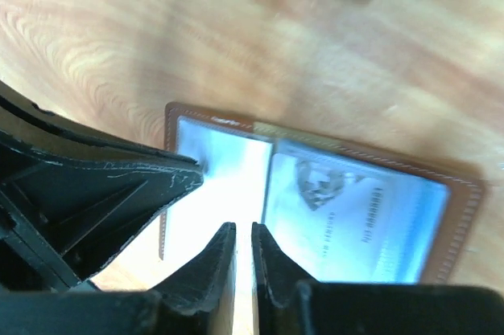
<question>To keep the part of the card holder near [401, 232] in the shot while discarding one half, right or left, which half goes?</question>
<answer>left</answer>
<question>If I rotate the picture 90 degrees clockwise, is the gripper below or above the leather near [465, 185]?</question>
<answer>above</answer>
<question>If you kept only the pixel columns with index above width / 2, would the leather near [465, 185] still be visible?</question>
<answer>yes</answer>
